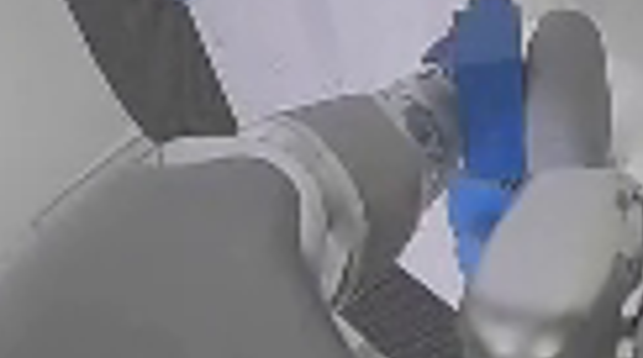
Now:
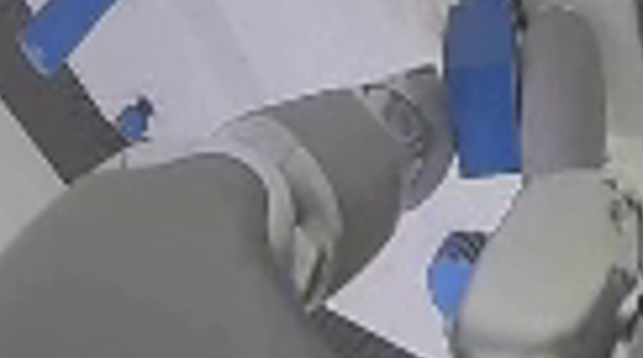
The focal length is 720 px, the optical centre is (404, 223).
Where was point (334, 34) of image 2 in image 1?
out of view
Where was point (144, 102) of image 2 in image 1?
out of view
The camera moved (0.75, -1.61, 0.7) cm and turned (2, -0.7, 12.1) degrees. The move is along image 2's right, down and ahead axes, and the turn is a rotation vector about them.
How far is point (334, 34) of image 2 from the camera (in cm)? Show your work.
Match in image 1: out of view, so can't triangulate
Depth by eye ≈ 16.7 cm
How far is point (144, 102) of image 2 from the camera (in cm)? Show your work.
Match in image 1: out of view, so can't triangulate
Depth by eye ≈ 25.5 cm
